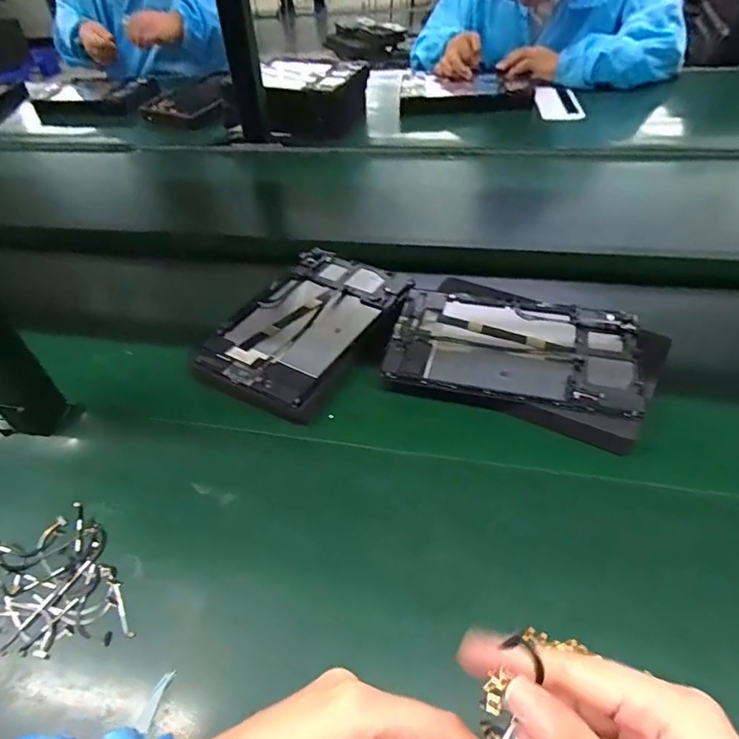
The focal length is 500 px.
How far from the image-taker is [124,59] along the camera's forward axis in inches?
53.99

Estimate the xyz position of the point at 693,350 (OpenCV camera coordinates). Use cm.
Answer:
(39.4, -1.8, 64.6)

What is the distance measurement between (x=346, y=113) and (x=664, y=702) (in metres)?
1.036

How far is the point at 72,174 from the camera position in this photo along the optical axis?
102.3 cm

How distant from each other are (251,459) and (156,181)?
36.86 inches

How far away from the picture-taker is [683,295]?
644 millimetres

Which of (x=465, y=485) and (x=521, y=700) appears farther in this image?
(x=465, y=485)

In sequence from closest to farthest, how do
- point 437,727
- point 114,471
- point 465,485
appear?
1. point 437,727
2. point 114,471
3. point 465,485

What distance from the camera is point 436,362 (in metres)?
0.515

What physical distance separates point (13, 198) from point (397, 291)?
0.833 metres

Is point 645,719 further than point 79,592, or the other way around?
point 79,592

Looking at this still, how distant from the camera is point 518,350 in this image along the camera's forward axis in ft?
1.715

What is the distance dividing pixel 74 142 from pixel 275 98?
0.541m

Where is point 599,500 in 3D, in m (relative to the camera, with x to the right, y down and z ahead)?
(0.217, 0.127, 0.477)

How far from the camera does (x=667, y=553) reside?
0.451 m

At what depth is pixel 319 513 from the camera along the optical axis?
1.810ft

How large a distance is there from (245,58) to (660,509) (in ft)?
3.006

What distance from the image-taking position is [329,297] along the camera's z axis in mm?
604

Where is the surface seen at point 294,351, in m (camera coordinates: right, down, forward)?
(-0.081, -0.016, 0.533)

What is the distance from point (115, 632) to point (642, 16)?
1278 mm

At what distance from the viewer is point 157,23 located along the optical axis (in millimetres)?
1286

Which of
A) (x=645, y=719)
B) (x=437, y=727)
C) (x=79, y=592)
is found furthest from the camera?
(x=79, y=592)

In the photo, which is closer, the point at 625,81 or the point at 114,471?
the point at 114,471
